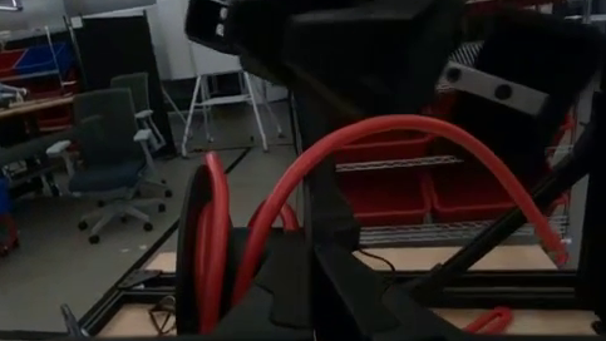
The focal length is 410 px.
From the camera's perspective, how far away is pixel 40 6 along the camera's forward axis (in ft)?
16.611

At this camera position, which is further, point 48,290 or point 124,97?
point 124,97

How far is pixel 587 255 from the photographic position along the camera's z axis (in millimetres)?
553

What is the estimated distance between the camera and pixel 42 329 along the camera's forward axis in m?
1.868

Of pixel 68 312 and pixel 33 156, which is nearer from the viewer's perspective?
pixel 68 312

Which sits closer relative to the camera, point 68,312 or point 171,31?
point 68,312

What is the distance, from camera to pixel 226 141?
512.5 cm

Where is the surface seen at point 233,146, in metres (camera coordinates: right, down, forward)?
(-0.863, -0.301, 5.018)

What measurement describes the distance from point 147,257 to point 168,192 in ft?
3.523

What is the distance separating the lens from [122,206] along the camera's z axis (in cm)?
311.8

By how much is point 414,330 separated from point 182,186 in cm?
387.6

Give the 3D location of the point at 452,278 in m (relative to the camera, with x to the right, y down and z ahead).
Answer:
(0.217, 0.159, 0.601)

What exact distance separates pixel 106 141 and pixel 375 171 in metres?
2.137

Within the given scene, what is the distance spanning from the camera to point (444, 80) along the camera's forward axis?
0.582 ft

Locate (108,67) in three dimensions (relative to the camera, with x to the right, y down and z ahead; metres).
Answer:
(-1.889, -1.005, 3.842)

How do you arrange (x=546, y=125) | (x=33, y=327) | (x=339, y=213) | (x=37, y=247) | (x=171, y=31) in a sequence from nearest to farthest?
(x=546, y=125) < (x=339, y=213) < (x=33, y=327) < (x=37, y=247) < (x=171, y=31)

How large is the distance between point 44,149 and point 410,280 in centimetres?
333.8

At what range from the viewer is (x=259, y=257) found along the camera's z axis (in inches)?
4.20

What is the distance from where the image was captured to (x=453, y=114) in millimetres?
186

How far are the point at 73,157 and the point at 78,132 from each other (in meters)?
0.204

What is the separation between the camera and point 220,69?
4891 millimetres

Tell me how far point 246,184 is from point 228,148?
1.431 metres

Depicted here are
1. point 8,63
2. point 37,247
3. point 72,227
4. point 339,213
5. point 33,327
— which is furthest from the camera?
point 8,63
